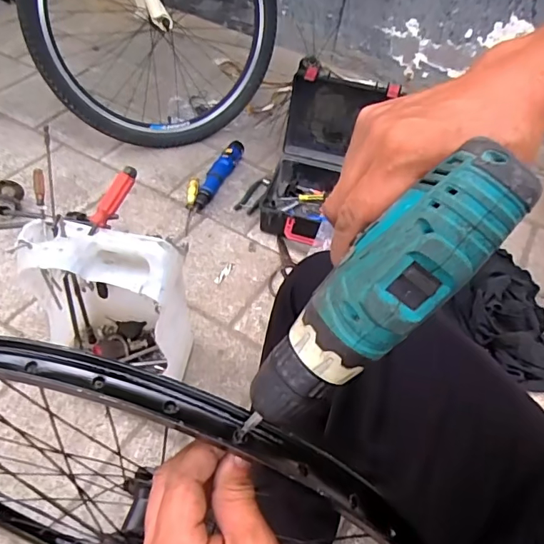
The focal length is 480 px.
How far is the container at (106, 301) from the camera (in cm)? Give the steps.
Edges: (16, 264), (188, 315)
Actual size across the line of sight ≈ 30.3 cm
Size in pixels = √((188 - 16)² + (315 - 264)²) = 179 px
Depth = focal length × actual size / size in pixels = 480 × 30.3 / 179 = 81.3 cm
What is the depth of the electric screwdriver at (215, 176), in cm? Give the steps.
Edges: (241, 142), (194, 207)
Actual size across the line of sight ≈ 21.6 cm
Size in pixels = √((241 - 194)² + (207 - 142)²) = 80 px
Depth = focal length × actual size / size in pixels = 480 × 21.6 / 80 = 129.6 cm
